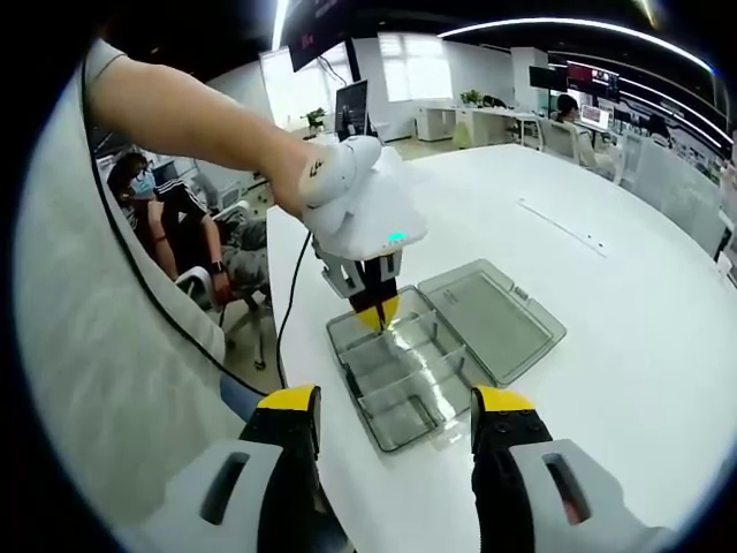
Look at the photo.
> the depth at the spot at pixel [321, 254]?
0.6 feet
> Along the viewing direction, how far away is the open lid located at [495, 317]?
0.9 feet
> Can you tell if the spot at pixel [319, 115] is closer to the camera than the spot at pixel [240, 327]? Yes or no?
No
